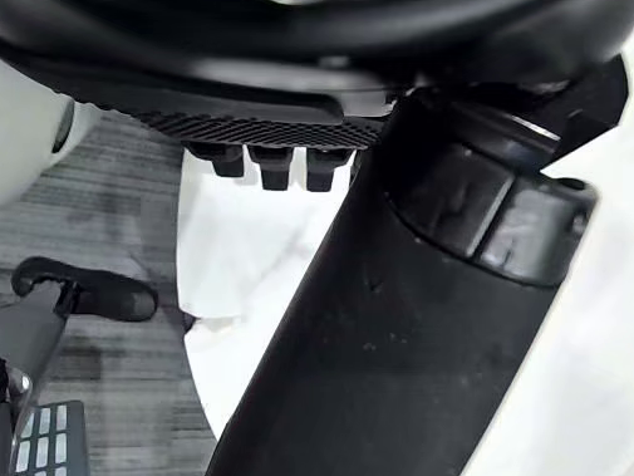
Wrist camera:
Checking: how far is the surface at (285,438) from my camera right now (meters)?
0.068
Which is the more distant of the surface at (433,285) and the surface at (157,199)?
surface at (157,199)
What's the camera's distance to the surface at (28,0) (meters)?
0.045
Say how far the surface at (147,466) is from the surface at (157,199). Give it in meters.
0.465
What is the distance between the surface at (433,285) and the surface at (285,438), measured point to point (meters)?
0.039
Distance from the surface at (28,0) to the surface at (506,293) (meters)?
0.078
